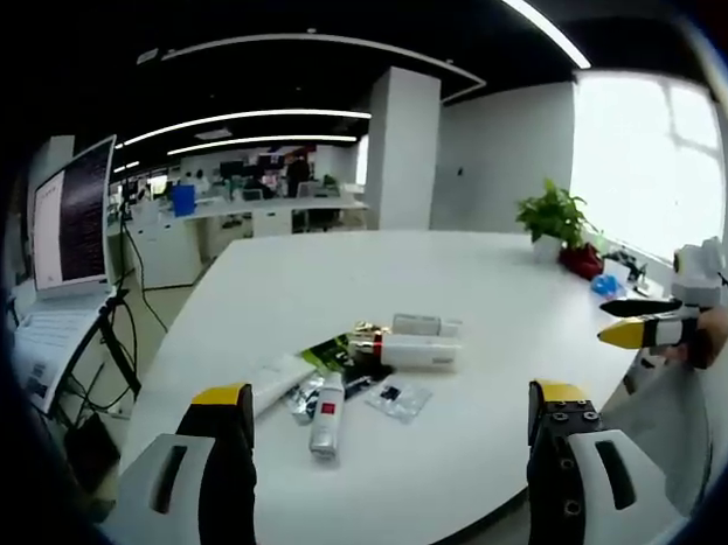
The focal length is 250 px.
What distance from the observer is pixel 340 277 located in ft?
2.17

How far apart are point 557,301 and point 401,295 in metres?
0.46

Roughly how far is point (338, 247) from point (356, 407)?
2.344 ft

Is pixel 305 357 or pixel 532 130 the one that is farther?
pixel 532 130

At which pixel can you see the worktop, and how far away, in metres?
(453, 273), 0.714 metres

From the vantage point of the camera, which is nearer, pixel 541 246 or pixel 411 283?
pixel 411 283

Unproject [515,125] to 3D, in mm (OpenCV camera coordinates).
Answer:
(1685, -1718, 2065)

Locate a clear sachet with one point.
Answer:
[397,399]

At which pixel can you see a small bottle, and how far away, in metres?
(326, 416), 0.227 metres

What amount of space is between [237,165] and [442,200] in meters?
4.14

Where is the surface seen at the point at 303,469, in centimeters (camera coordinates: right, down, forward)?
(-6.7, 19.7, 18.5)

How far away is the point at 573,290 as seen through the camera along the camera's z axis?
61.8cm

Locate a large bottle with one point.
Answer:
[413, 353]

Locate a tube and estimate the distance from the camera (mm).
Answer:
[275,382], 277 mm

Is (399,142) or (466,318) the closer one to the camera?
(466,318)

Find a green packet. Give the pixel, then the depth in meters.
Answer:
(333,354), 0.364 meters

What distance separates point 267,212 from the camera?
219.3 cm

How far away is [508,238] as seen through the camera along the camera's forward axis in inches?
53.14

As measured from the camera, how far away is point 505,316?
47.7 centimetres

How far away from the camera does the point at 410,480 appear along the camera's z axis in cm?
17.7

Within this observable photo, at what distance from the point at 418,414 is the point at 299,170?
4391 mm

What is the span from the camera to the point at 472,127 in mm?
2711

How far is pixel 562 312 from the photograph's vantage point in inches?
19.15
